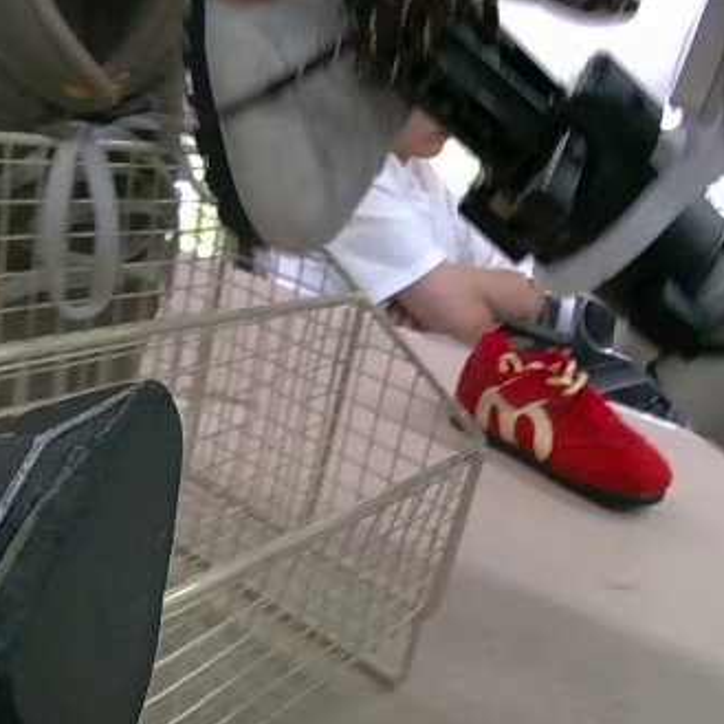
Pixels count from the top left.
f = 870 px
- Roughly where is the red shoe relative to the camera, in meters? Use x right, y up, z backward for the axes and give x, y, z.
= (0.097, -0.041, -0.580)
